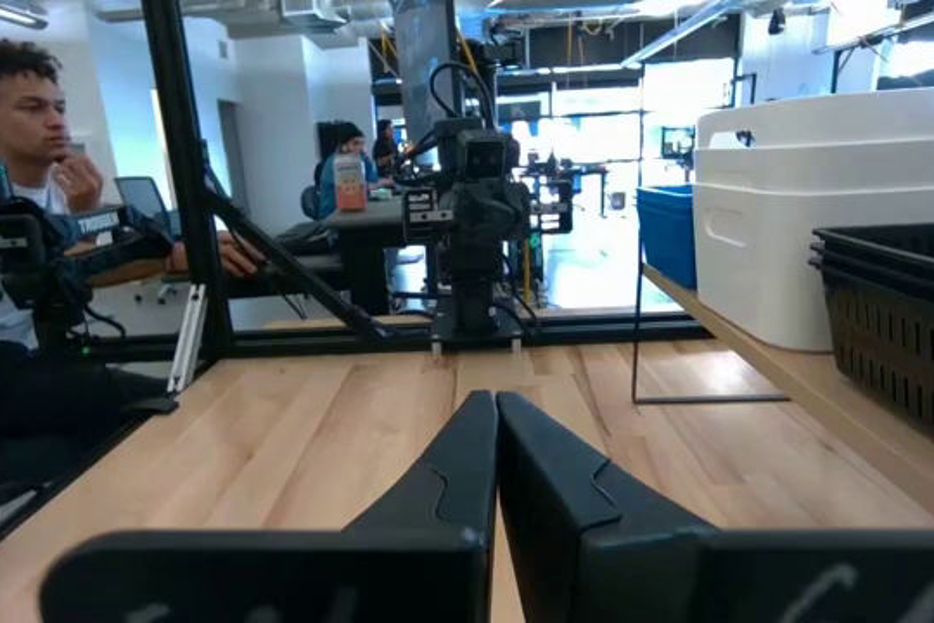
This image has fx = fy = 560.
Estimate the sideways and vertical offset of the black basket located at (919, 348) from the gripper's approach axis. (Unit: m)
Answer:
To center the black basket located at (919, 348) on the tool axis, the gripper moves 0.154 m right and 0.023 m down.
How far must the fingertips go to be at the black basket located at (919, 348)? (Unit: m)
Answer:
Measured from the fingertips, the black basket located at (919, 348) is 0.176 m away.
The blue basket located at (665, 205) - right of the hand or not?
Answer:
Yes
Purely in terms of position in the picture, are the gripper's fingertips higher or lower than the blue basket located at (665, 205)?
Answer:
In the picture, the gripper's fingertips appear lower than the blue basket located at (665, 205).
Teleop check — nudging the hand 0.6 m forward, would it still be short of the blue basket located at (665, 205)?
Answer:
No
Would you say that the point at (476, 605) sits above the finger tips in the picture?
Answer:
No.
